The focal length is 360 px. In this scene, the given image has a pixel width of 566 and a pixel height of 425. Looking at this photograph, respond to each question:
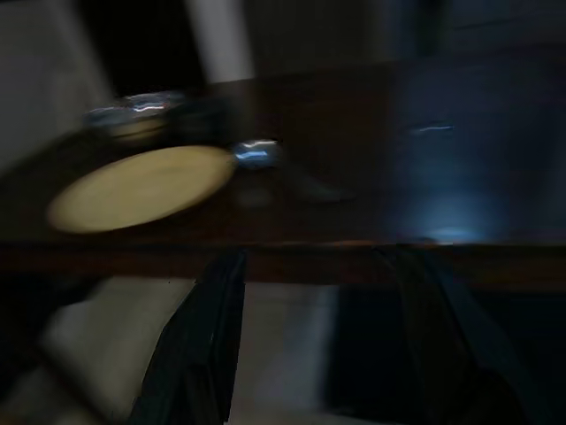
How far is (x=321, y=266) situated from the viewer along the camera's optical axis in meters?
0.35

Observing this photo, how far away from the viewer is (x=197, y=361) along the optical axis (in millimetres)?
65

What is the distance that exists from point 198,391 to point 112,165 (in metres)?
0.54

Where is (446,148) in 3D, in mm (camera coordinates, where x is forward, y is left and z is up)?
(458, -207, 73)

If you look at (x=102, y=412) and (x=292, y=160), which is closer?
(x=292, y=160)

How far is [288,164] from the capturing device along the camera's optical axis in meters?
0.49

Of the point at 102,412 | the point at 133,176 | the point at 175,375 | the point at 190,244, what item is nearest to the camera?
the point at 175,375

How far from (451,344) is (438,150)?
0.43 metres

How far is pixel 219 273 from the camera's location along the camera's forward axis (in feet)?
0.29

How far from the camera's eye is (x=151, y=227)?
1.324 feet

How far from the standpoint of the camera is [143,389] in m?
0.06

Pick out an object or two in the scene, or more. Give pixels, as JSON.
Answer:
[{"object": "plate", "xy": [142, 188]}]

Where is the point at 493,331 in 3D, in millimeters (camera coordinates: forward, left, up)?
(70, -41, -25)

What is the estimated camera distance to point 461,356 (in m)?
0.07

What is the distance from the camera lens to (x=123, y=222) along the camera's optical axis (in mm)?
391

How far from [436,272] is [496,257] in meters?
0.26

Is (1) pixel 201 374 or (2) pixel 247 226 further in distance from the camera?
(2) pixel 247 226

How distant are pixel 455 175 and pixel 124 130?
483 mm
